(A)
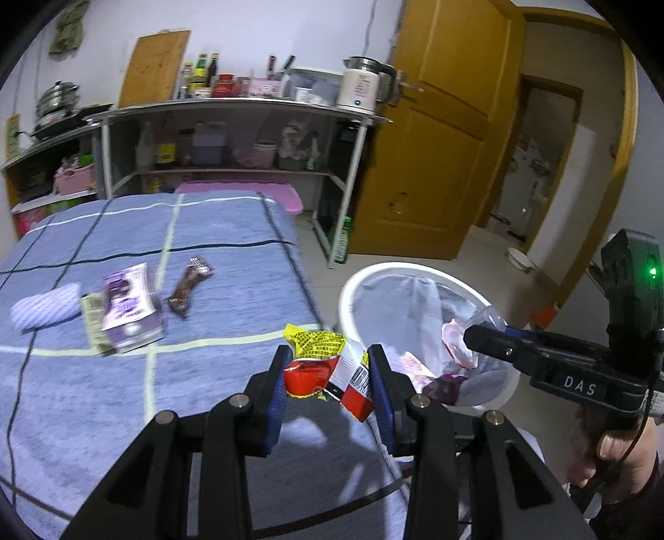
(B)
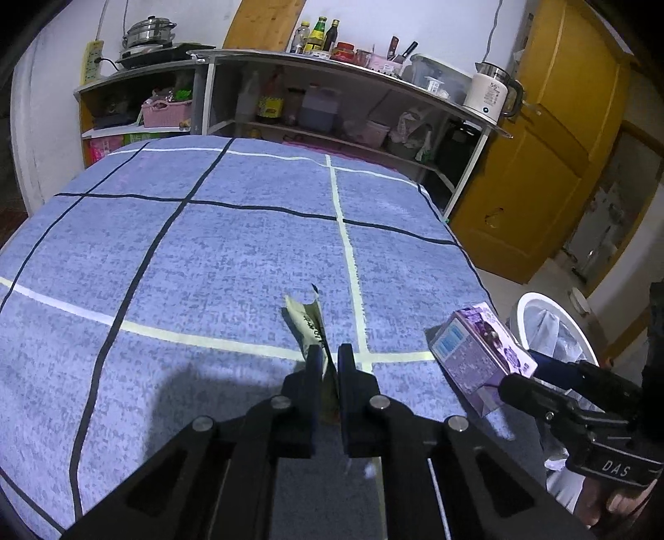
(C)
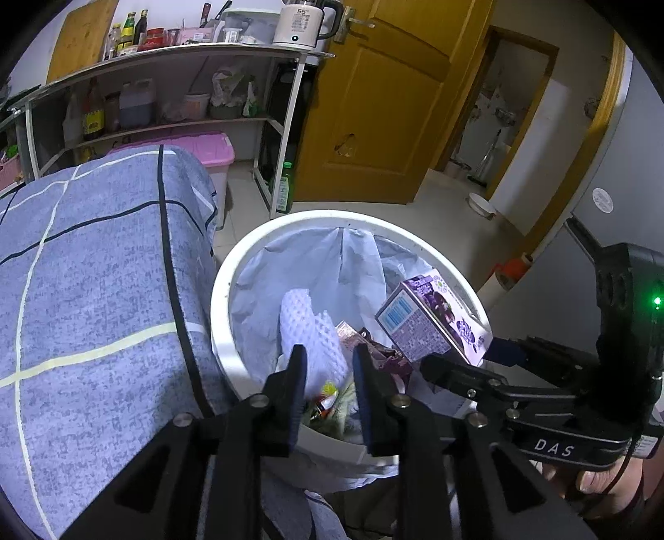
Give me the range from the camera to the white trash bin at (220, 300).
about 161 millimeters
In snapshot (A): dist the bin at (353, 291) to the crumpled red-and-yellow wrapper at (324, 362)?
about 188 millimeters
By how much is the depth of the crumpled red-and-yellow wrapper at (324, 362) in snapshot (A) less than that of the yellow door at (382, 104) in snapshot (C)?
828 millimeters
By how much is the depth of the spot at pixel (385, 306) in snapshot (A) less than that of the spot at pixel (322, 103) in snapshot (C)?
486 millimeters
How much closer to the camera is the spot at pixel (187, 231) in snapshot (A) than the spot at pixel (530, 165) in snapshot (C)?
1189 millimeters
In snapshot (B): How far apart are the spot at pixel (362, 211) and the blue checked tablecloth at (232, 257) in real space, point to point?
about 163 millimeters
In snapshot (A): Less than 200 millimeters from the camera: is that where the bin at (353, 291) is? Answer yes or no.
no
